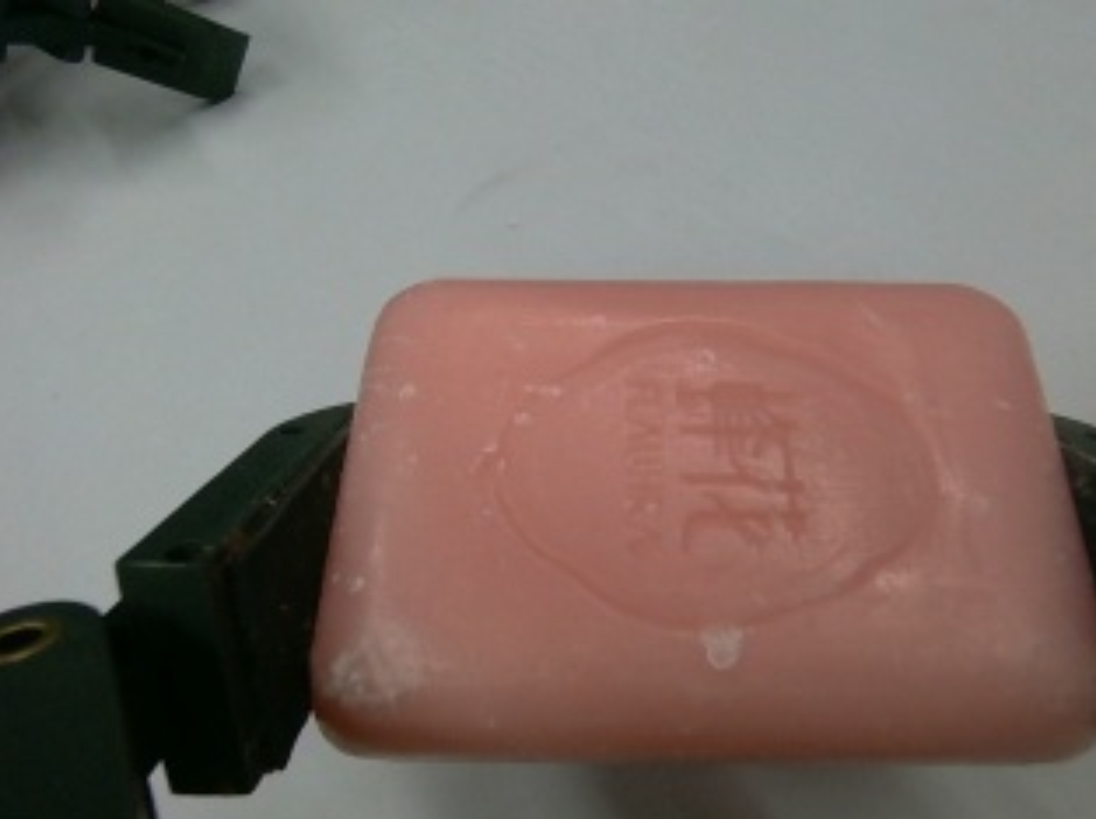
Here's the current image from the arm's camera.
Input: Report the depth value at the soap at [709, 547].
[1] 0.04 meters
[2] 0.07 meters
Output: 2
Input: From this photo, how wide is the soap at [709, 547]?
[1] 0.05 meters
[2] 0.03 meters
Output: 1
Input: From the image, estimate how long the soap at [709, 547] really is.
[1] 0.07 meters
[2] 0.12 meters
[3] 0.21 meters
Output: 1
